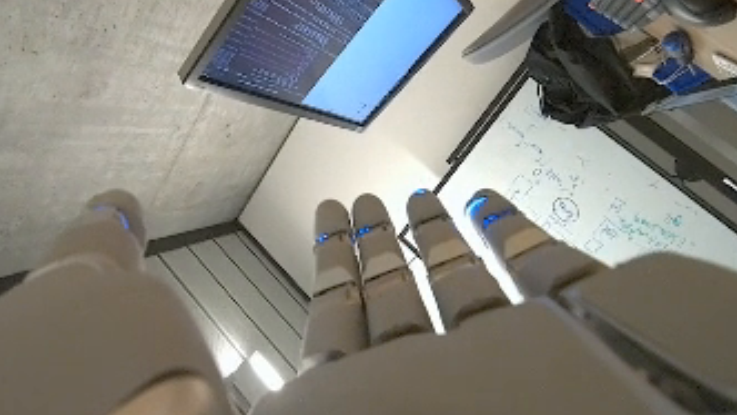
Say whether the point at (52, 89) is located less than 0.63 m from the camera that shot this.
no
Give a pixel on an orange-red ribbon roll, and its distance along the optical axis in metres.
I can't see the orange-red ribbon roll here.
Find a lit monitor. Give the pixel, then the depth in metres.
(331, 1), 0.8 m
